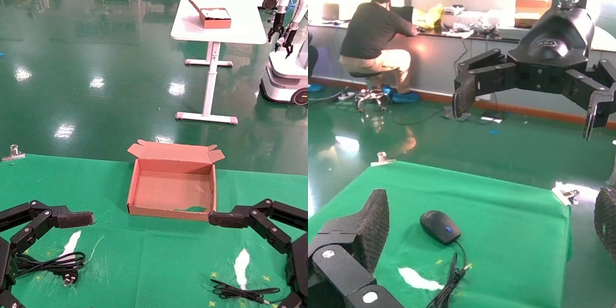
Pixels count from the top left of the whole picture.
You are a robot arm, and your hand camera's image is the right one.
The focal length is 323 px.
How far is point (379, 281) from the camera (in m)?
0.62
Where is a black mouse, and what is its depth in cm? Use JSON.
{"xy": [441, 226], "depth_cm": 71.9}
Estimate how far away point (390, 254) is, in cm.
67.6
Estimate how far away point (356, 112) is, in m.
3.17
